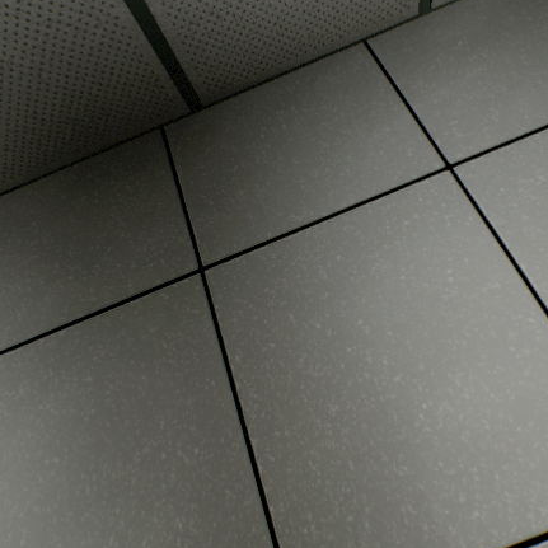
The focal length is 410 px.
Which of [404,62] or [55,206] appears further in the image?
[55,206]

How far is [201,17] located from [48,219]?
981 mm

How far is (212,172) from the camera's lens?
1559mm

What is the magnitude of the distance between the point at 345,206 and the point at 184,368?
744mm

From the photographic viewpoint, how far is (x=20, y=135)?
1.53 metres

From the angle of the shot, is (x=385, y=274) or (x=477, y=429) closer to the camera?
(x=477, y=429)

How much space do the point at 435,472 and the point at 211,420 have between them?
0.63 metres

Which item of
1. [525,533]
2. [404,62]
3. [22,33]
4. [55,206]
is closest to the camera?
[525,533]

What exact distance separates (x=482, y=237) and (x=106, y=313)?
1.27 m

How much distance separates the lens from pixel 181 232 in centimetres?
150

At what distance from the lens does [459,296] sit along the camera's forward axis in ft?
3.89

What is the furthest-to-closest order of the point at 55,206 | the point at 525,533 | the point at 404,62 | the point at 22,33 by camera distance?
the point at 55,206
the point at 404,62
the point at 22,33
the point at 525,533

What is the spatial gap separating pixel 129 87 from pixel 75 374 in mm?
1024

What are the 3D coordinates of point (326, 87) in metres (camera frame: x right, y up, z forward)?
(0.21, 0.75, 1.57)

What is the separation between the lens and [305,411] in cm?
119

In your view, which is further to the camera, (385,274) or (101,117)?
(101,117)

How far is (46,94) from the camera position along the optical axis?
1.41m

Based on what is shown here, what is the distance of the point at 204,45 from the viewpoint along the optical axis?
1.41 meters

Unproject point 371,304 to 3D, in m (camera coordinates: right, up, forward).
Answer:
(0.30, -0.09, 1.24)

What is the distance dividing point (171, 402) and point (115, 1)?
48.5 inches

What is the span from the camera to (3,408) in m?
1.43

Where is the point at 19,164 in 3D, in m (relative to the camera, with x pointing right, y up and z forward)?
(-1.00, 0.44, 1.65)

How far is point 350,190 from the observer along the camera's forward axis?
1.39 m
